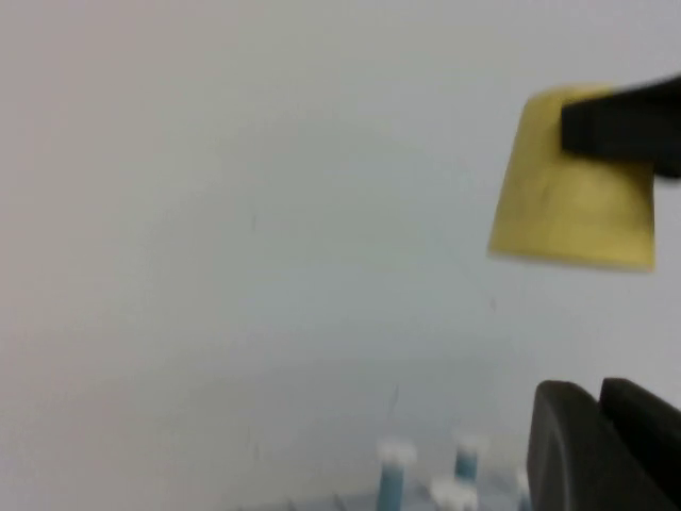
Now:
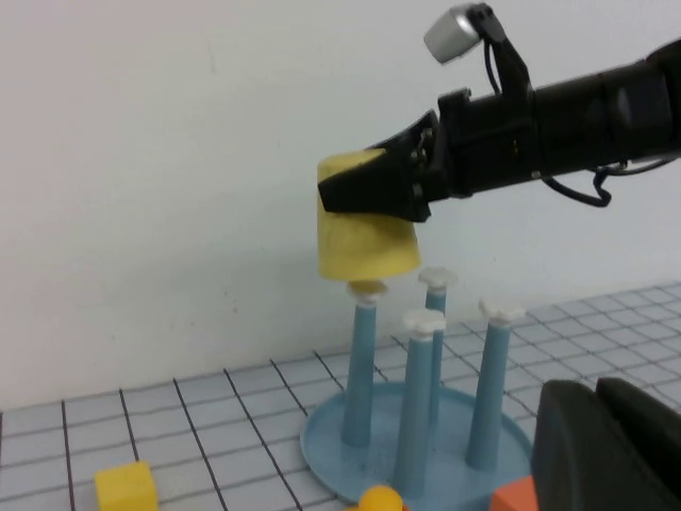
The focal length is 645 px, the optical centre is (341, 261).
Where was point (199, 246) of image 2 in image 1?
[220, 384]
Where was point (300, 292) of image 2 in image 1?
[319, 433]
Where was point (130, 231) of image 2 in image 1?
[153, 367]
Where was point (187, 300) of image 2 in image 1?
[203, 439]
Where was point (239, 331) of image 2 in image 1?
[253, 473]
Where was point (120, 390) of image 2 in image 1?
out of view
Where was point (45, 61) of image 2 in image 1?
[89, 204]
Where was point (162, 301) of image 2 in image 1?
[177, 439]
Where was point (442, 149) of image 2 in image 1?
moved
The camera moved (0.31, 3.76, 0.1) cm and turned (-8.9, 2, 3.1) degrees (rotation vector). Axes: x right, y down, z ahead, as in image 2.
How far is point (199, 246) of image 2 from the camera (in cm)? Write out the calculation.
In image 1: (220, 384)
Lens distortion: small
With the camera's turn undone = (220, 384) rotated by (8.9, -2, -3.1) degrees = (203, 290)
Parallax in y = 290 - 246 = 44 px
Pixels from centre = 290 - 261 = 29 px
Depth = (focal length · move down - pixels from centre · move ahead) / parallax = (645 · 3.76 - 29 · 0.1) / 44 = (2425.2 - 2.9) / 44 = 2422.3 / 44 = 55.1 cm
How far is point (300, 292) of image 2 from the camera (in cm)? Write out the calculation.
In image 1: (319, 433)
Lens distortion: small
With the camera's turn undone = (319, 433) rotated by (8.9, -2, -3.1) degrees = (304, 331)
Parallax in y = 331 - 292 = 39 px
Pixels from centre = 331 - 261 = 70 px
Depth = (focal length · move down - pixels from centre · move ahead) / parallax = (645 · 3.76 - 70 · 0.1) / 39 = (2425.2 - 7) / 39 = 2418.2 / 39 = 62.0 cm
